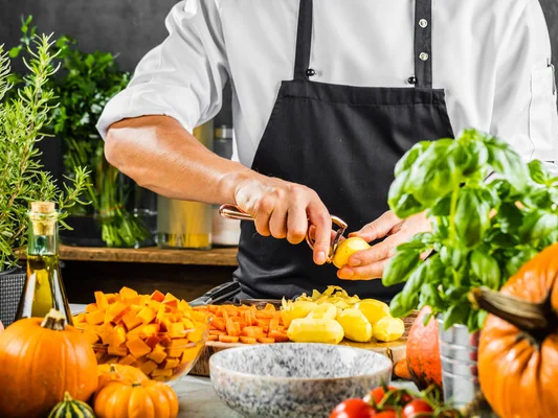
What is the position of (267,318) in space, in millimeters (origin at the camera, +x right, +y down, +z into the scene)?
(-20, 194, 1424)

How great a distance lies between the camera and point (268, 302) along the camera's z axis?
171 centimetres

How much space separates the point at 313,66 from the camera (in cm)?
208

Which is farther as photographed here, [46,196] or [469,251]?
[46,196]

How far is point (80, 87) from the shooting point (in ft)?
10.0

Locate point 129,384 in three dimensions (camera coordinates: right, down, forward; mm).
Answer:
(-180, 210, 967)

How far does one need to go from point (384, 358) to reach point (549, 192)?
1.17 feet

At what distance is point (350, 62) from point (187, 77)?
1.38 feet

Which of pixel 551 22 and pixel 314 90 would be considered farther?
pixel 551 22

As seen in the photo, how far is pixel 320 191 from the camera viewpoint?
2032mm

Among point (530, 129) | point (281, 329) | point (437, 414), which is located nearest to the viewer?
point (437, 414)

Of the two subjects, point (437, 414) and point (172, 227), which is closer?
point (437, 414)

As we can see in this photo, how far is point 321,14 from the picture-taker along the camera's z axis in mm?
2092

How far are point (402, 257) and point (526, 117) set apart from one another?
4.41 ft

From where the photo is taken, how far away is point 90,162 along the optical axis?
3089 mm

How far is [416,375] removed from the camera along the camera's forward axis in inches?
39.7

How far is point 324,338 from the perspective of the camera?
1.29 metres

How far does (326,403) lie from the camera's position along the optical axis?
93cm

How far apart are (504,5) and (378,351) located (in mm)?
1144

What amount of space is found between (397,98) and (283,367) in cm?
112

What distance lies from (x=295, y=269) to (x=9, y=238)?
2.71 ft

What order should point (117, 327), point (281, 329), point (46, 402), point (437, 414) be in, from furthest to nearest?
point (281, 329)
point (117, 327)
point (46, 402)
point (437, 414)

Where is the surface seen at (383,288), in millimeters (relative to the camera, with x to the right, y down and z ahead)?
(257, 196, 1966)
